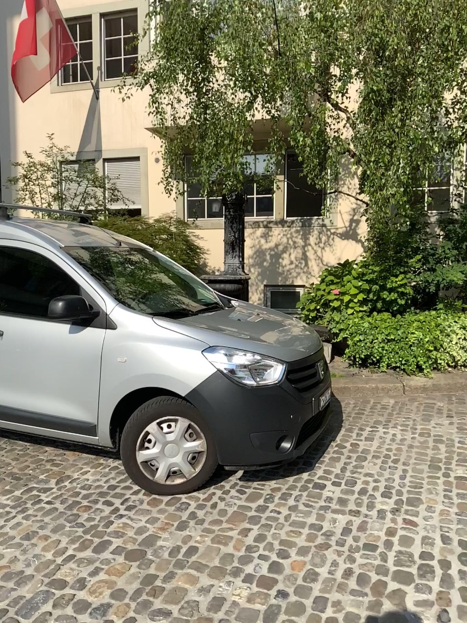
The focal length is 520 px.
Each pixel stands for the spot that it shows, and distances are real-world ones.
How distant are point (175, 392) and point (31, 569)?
1142mm

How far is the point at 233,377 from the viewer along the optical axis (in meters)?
2.93

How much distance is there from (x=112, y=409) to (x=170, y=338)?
570 millimetres

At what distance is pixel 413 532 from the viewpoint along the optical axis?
269cm

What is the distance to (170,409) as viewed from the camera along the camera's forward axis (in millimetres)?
3094

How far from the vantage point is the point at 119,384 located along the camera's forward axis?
10.4 feet

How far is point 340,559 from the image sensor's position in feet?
8.07

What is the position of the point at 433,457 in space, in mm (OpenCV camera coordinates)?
(1396, 1039, 3635)

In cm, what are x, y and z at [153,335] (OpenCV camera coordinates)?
(-50, 16, 318)

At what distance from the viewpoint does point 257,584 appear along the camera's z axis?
2.30 m

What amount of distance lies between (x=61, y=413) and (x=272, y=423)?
1434 mm

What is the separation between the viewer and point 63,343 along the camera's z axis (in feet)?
11.0

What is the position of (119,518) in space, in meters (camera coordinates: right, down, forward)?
(-0.64, 1.15, 2.85)

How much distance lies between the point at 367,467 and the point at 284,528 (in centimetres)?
97

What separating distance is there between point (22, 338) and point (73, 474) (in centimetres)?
97

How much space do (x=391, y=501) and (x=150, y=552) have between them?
1.41m

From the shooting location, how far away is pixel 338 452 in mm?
3695

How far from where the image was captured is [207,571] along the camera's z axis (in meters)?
2.40
